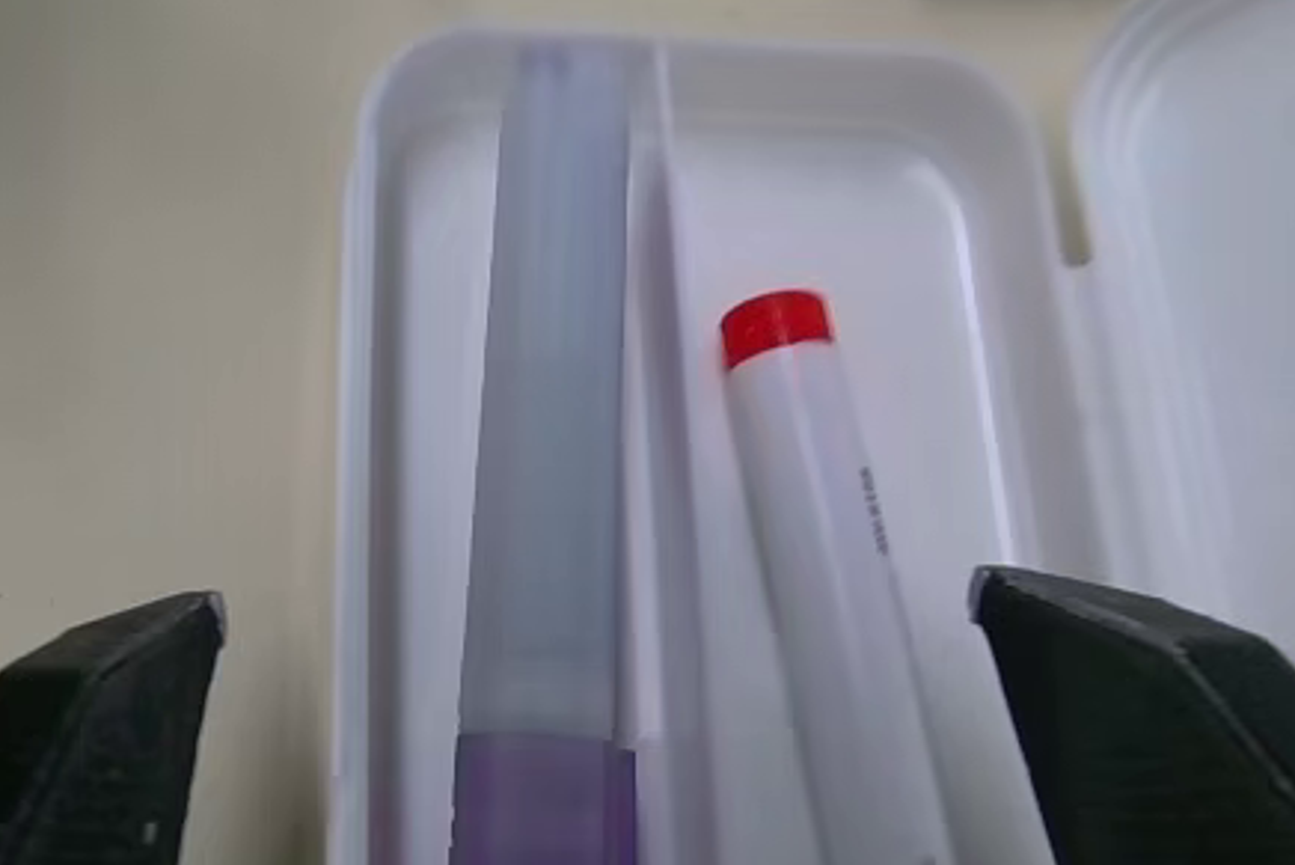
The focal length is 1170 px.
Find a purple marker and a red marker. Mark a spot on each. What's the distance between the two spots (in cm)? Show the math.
Purple marker: at (556, 578), depth ≈ 12.4 cm
Red marker: at (850, 759), depth ≈ 13.4 cm
Difference across the image ≈ 4.0 cm
Depth difference = 13.4 - 12.4 = 1.0 cm
Distance = sqrt(difference across the image^2 + depth difference^2) = sqrt(4.0^2 + 1.0^2) = 4.1 cm
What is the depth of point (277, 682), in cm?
13.4
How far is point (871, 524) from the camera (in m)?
0.14
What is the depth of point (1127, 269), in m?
0.14
